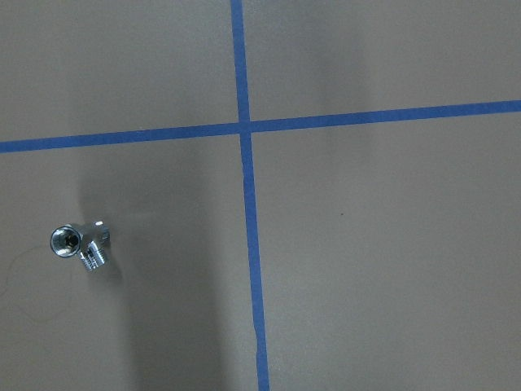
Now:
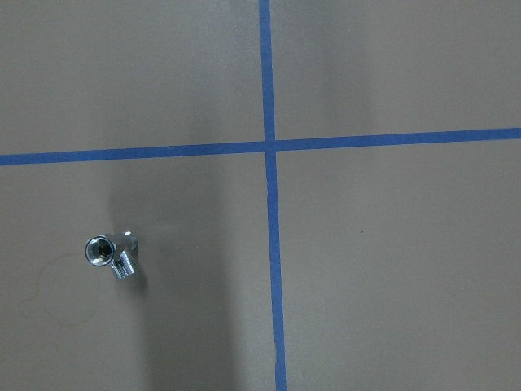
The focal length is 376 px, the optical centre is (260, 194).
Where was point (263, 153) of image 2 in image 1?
[237, 135]
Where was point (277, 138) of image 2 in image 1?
[251, 118]
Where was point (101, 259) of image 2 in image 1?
[67, 250]
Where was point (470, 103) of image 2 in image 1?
[452, 78]
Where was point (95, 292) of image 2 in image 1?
[68, 284]
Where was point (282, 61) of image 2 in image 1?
[254, 38]
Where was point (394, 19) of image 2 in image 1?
out of view
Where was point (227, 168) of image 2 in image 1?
[201, 152]
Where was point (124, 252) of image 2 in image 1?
[93, 242]
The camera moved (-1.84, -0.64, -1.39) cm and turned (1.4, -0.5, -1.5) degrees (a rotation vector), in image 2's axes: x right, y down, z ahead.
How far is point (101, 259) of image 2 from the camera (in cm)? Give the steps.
Match in image 1: (67, 250)
Lens distortion: small
With the camera's turn undone = (67, 250) rotated by (-1.4, 0.5, 1.5) degrees = (69, 254)
Disparity in x = 69 - 101 = -32 px
Pixels from centre = 69 - 260 = -191 px
Depth = (focal length * move right - pixels from centre * move ahead) / disparity = (376 * (-1.84) - (-191) * (-1.39)) / (-32) = (-691.84 - 265.49) / (-32) = -957.33 / (-32) = 29.9 cm
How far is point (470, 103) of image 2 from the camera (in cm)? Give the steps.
Match in image 1: (452, 78)
Lens distortion: small
With the camera's turn undone = (452, 78) rotated by (-1.4, 0.5, 1.5) degrees = (458, 93)
Disparity in x = 458 - 470 = -12 px
Pixels from centre = 458 - 260 = 198 px
Depth = (focal length * move right - pixels from centre * move ahead) / disparity = (376 * (-1.84) - 198 * (-1.39)) / (-12) = (-691.84 - (-275.22)) / (-12) = -416.62 / (-12) = 34.7 cm
